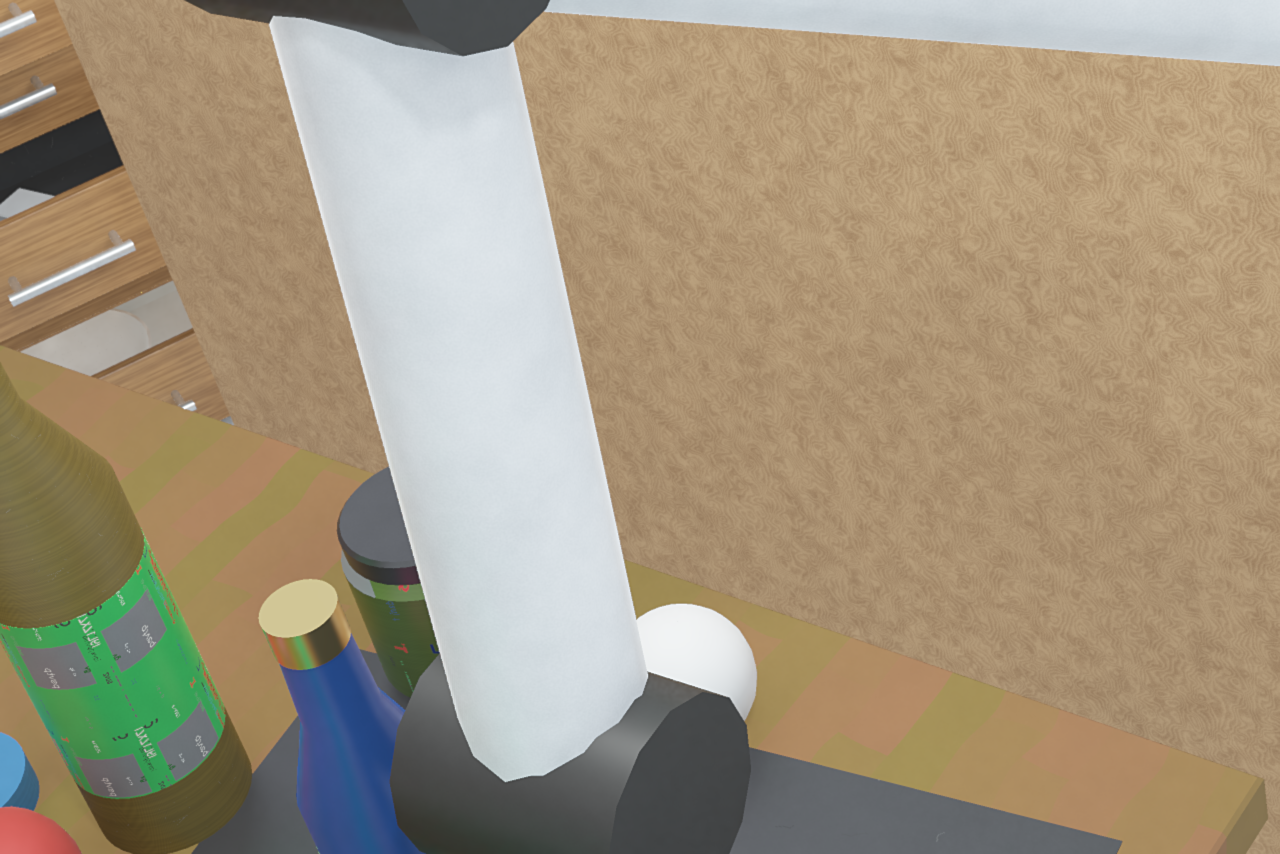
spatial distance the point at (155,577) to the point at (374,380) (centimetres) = 36.0
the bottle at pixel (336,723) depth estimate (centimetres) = 95.3
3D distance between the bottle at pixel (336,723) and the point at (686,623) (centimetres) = 22.0
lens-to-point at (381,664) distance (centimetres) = 122.8
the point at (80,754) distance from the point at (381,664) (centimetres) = 15.5
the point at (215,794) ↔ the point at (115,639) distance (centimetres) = 11.1
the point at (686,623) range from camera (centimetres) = 112.6
